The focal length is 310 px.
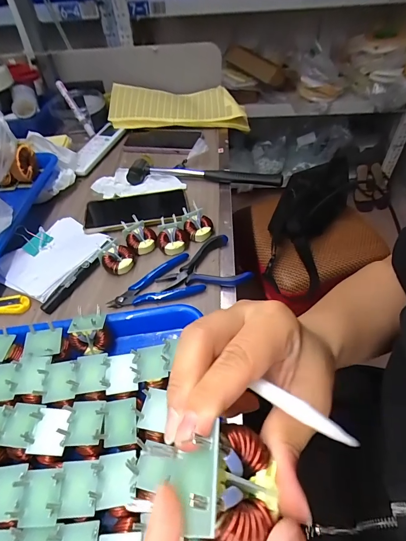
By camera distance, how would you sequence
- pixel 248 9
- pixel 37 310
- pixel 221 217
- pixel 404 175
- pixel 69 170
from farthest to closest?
pixel 404 175 > pixel 248 9 > pixel 69 170 > pixel 221 217 > pixel 37 310

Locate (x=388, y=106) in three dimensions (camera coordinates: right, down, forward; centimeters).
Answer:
(76.6, -67.9, 129.8)

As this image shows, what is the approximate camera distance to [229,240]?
450 mm

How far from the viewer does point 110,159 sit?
63.2 cm

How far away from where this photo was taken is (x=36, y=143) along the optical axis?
547mm

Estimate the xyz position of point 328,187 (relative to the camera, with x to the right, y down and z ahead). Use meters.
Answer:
(0.273, -0.181, 0.683)

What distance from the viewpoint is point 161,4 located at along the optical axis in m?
1.046

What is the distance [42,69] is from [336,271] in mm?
778

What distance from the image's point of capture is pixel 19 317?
39.6cm

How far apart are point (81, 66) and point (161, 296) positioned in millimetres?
625

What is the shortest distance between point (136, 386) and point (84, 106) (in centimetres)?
68.0

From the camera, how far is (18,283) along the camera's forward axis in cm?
41.4

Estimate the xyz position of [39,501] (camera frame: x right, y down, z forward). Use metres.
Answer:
(-0.123, 0.175, 0.237)

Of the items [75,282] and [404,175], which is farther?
[404,175]

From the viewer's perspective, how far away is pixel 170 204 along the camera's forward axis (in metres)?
0.533

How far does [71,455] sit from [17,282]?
248mm

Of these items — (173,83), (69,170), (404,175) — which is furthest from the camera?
(404,175)

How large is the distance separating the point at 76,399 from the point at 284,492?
219 millimetres

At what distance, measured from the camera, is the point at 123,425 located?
267mm

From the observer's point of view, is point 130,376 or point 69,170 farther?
point 69,170

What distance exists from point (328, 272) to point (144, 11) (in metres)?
1.099

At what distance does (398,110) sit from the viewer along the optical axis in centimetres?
132.6

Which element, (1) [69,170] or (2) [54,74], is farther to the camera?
(2) [54,74]
